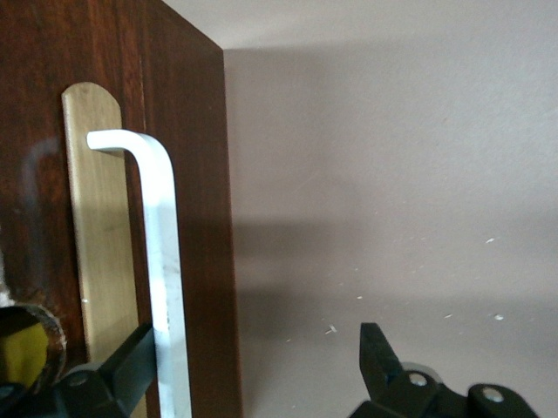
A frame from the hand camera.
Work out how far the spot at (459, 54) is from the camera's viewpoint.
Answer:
About 0.231 metres
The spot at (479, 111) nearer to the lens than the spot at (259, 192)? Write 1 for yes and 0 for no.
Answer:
1
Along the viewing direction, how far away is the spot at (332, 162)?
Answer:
About 0.264 metres
